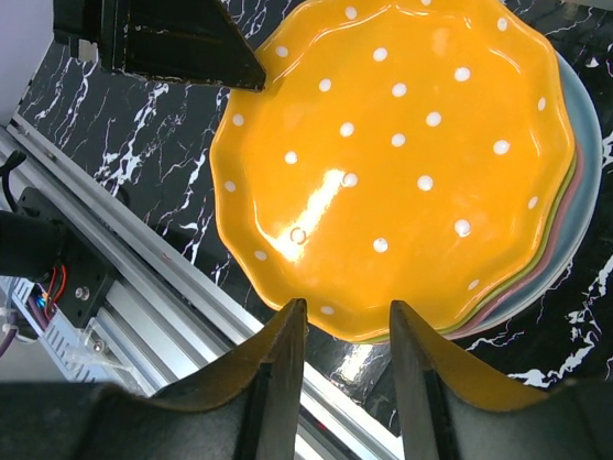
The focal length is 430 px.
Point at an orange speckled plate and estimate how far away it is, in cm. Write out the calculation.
Position in the image: (395, 167)
Edge pixels: (211, 163), (570, 163)
Span in pixels = 570 − 211 = 359 px
Physical span ≈ 19.4 cm
Distance = focal length × physical span ÷ span in pixels = 430 × 19.4 ÷ 359 = 23.2 cm
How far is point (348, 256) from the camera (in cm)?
23.9
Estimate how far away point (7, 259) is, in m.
0.39
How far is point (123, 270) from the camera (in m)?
0.40
